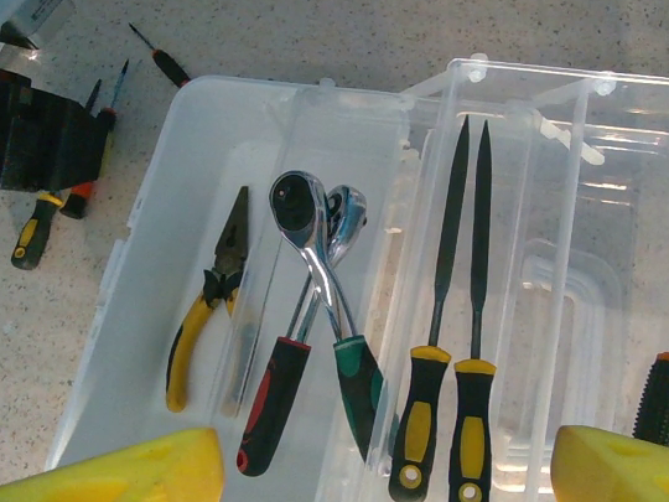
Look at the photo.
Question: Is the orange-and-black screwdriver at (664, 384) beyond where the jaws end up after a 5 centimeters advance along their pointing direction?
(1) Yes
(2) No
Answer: 1

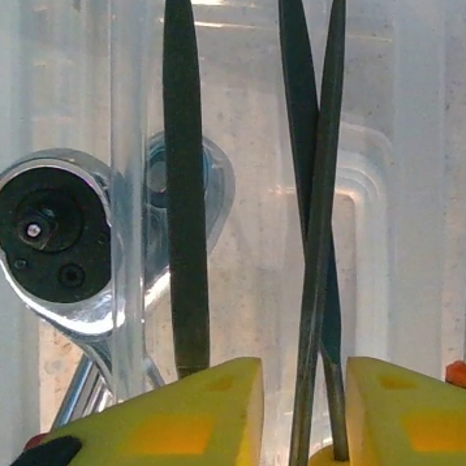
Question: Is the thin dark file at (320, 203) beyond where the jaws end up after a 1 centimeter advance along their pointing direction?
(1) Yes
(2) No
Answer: 1

